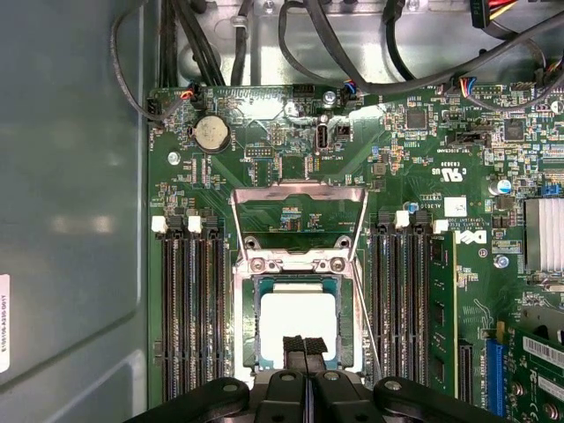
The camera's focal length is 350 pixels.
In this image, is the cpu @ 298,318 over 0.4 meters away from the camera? No
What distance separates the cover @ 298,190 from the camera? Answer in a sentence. The cover @ 298,190 is at a depth of 0.206 meters.
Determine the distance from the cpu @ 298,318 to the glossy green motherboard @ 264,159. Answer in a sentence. Measured point to point, the cpu @ 298,318 and the glossy green motherboard @ 264,159 are 0.096 meters apart.
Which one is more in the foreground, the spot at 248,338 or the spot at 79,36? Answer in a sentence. Looking at the spot at 248,338 and the spot at 79,36, what sits nearer the lens is the spot at 79,36.
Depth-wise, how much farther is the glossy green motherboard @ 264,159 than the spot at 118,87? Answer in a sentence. Measured from the camera, the glossy green motherboard @ 264,159 sits behind the spot at 118,87 by 0.028 meters.
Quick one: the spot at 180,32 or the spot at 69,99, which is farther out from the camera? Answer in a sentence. Comparing the spot at 180,32 and the spot at 69,99, the more distant object is the spot at 180,32.
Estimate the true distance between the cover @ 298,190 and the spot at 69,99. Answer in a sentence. The estimated distance from the spot at 69,99 to the cover @ 298,190 is 0.121 meters.
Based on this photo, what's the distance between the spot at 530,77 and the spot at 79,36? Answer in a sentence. The estimated distance from the spot at 79,36 to the spot at 530,77 is 0.256 meters.
